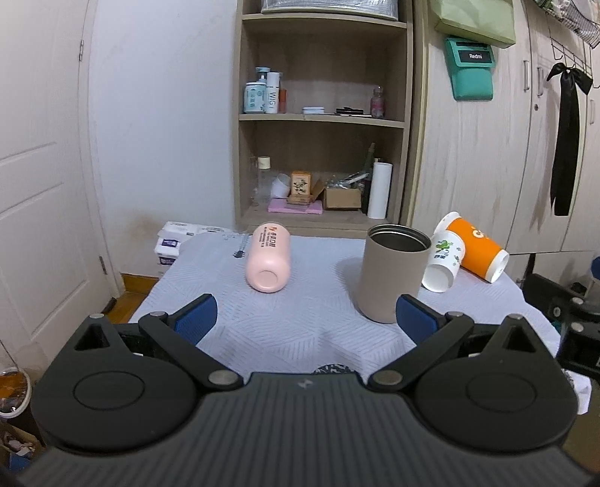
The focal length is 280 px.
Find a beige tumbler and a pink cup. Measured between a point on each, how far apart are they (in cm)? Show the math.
Beige tumbler: at (392, 272), depth ~ 28.4 cm
Pink cup: at (268, 262), depth ~ 34.5 cm
Gap across the image ~ 13.7 cm
Depth gap = 34.5 - 28.4 = 6.1 cm
Total distance = sqrt(gap across the image**2 + depth gap**2) = sqrt(13.7**2 + 6.1**2) = 15.0 cm
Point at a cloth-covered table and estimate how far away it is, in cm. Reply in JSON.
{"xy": [300, 330], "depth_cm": 30.4}
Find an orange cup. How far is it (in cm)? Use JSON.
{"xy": [474, 249], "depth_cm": 40.3}
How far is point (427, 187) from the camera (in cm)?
70.4
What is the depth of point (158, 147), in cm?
107.9
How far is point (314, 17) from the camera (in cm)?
58.6
